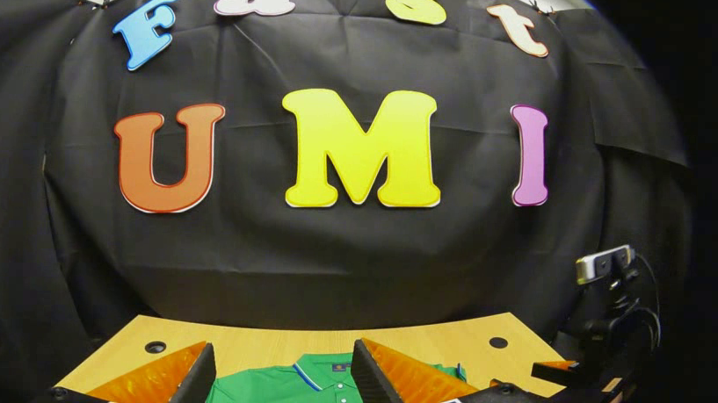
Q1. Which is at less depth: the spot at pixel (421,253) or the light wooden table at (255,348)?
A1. Weighing the spot at pixel (421,253) against the light wooden table at (255,348) for camera distance, the nearer is the light wooden table at (255,348).

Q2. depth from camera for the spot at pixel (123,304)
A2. By my estimate, the spot at pixel (123,304) is 55.2 cm from the camera.

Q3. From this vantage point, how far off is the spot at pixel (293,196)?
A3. The scene depth at the spot at pixel (293,196) is 62.1 cm.

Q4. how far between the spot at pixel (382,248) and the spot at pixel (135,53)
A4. In the real scene, the spot at pixel (382,248) and the spot at pixel (135,53) are separated by 94.0 cm, point to point.

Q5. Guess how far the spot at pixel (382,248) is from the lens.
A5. The camera sees the spot at pixel (382,248) at a depth of 65.6 cm.

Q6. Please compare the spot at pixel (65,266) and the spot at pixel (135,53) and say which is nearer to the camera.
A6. Of the spot at pixel (135,53) and the spot at pixel (65,266), the one nearer the lens is the spot at pixel (65,266).

